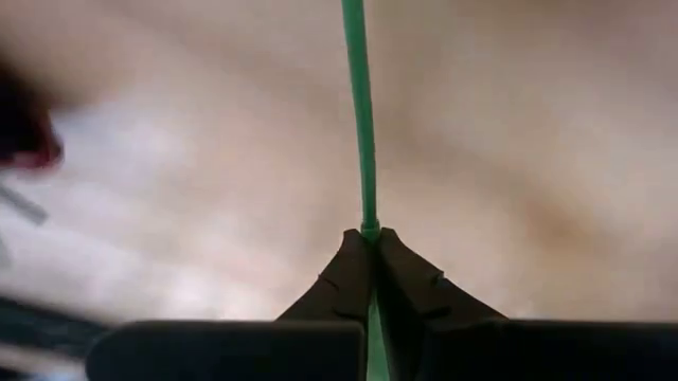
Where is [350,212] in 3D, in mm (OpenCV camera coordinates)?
(3, 8, 145)

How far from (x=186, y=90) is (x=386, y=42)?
2.43 inches

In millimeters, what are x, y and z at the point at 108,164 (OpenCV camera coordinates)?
(-99, -12, 144)

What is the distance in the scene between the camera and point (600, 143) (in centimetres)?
9.5

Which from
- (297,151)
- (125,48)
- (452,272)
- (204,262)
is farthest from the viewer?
(204,262)

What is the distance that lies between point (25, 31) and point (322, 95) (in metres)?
0.08

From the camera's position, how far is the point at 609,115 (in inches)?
3.45

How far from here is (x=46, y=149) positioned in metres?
0.11

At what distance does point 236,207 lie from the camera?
157 millimetres

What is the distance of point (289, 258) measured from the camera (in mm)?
195

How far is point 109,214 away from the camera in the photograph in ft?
0.60

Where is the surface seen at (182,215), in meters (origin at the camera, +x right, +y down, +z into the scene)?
(-0.080, 0.011, 0.172)

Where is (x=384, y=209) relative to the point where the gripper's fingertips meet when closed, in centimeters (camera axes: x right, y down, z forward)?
(0.7, -1.3, 2.9)

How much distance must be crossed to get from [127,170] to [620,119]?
174mm

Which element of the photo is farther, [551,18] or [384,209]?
[384,209]

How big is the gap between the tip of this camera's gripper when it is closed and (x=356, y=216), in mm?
39

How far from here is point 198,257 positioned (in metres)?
0.22

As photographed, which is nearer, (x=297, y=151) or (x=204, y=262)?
(x=297, y=151)

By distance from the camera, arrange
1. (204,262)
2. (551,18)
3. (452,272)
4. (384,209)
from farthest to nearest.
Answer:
1. (204,262)
2. (452,272)
3. (384,209)
4. (551,18)

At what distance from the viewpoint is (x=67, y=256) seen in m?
0.26

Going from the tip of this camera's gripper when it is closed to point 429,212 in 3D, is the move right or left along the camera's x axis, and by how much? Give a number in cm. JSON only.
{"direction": "right", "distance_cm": 2.5}

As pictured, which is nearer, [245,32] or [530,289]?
[245,32]

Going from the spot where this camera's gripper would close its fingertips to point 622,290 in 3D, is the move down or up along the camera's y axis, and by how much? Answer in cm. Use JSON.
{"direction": "down", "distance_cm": 2.8}

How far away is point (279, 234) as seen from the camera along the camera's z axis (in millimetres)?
172

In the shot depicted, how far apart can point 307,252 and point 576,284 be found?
136 mm

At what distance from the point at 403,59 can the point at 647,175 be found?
0.08 m
